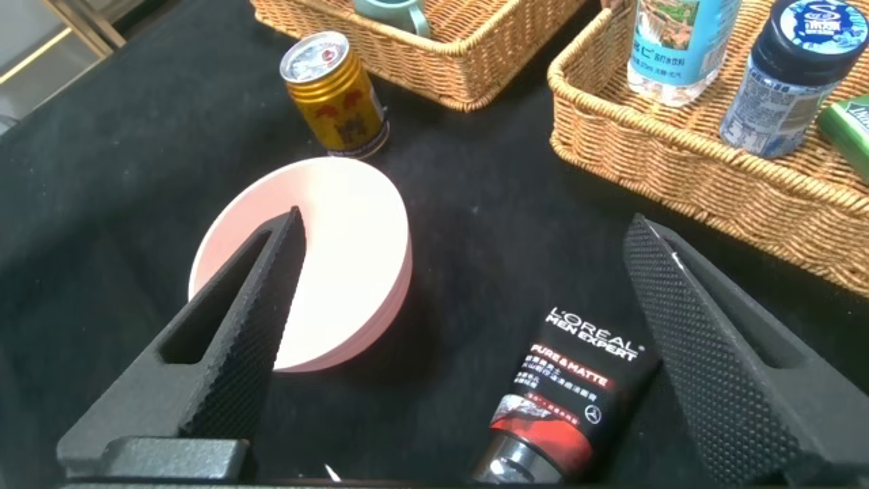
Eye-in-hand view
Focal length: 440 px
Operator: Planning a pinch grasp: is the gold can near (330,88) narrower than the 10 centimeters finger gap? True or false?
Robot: true
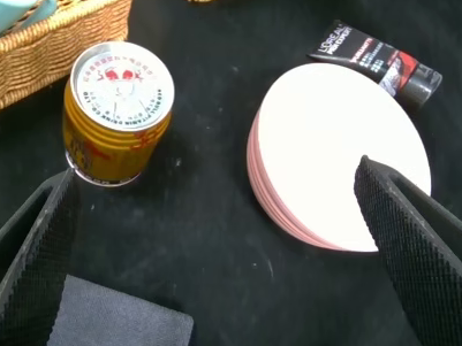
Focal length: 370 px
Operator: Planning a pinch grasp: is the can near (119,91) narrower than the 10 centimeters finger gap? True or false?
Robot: true
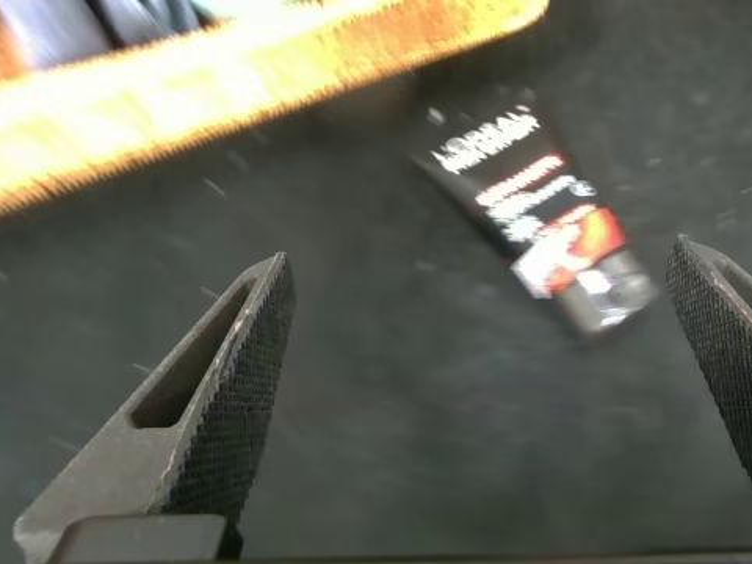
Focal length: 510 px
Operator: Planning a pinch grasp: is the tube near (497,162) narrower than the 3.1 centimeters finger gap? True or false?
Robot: false
